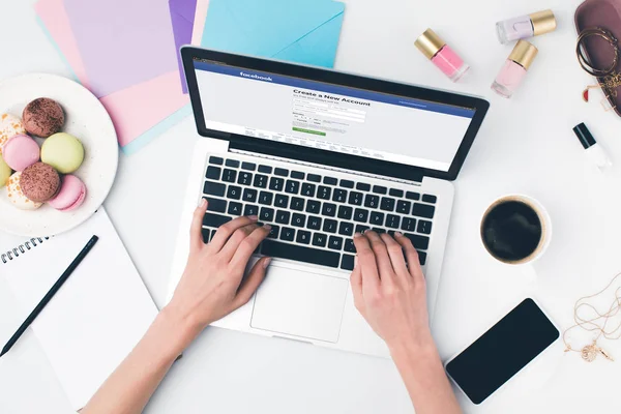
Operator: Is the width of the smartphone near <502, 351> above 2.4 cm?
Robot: Yep.
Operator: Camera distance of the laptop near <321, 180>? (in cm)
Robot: Close to 82.9 cm.
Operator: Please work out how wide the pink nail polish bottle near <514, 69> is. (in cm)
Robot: About 2.7 cm.
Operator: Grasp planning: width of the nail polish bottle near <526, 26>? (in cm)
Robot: I'd estimate 2.5 cm.
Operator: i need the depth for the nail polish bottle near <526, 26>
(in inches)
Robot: Roughly 33.2 in.
